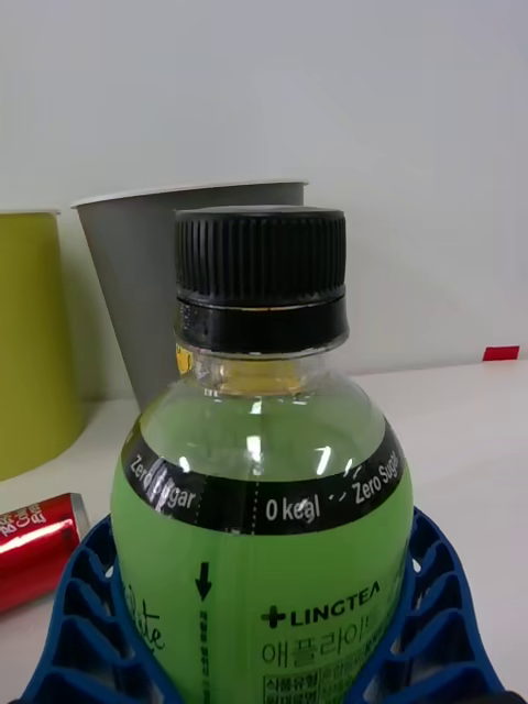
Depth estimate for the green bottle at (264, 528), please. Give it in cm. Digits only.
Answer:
8.1
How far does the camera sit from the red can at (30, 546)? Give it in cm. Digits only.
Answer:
24.0
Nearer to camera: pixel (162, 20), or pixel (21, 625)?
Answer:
pixel (21, 625)
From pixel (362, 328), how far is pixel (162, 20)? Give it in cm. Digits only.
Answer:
37.2
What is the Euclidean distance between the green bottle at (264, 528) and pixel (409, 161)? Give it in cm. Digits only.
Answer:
46.7
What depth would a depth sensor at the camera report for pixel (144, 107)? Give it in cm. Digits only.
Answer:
41.8
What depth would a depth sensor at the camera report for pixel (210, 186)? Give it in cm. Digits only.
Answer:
29.3
